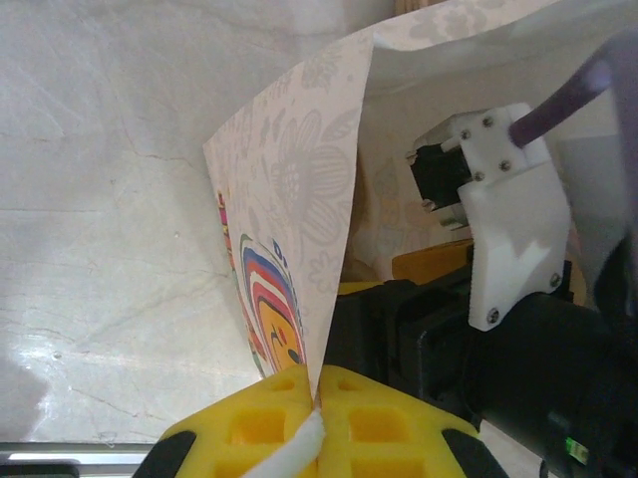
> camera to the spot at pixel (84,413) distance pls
Roughly 0.299 m
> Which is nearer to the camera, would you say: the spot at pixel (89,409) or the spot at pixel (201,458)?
The spot at pixel (201,458)
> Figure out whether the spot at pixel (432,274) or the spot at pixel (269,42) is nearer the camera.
The spot at pixel (432,274)
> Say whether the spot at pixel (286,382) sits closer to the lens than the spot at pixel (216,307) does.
Yes
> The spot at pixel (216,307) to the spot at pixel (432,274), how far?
Roughly 0.195 m
